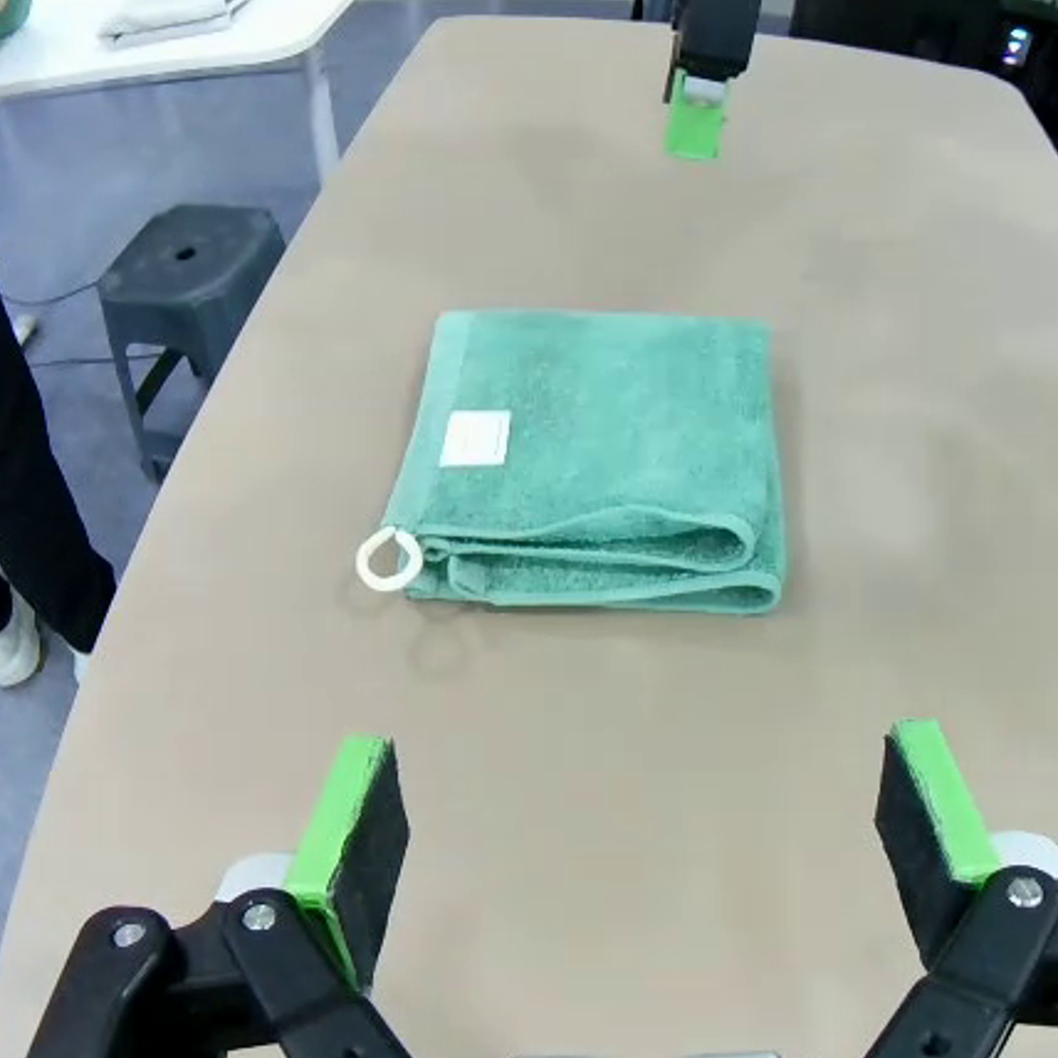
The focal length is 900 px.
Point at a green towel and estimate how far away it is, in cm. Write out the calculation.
Pixel: (634, 488)
Opposite edges: (406, 454), (776, 466)
Apparent span = √((776 − 406)² + (466 − 454)²) = 370 px
True span ≈ 18.0 cm
Depth = focal length × true span / apparent span = 900 × 18.0 / 370 = 43.8 cm
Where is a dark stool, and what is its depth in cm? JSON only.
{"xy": [184, 285], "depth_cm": 121.8}
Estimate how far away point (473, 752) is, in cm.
35.2
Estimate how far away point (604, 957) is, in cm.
30.5
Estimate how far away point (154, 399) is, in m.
1.602
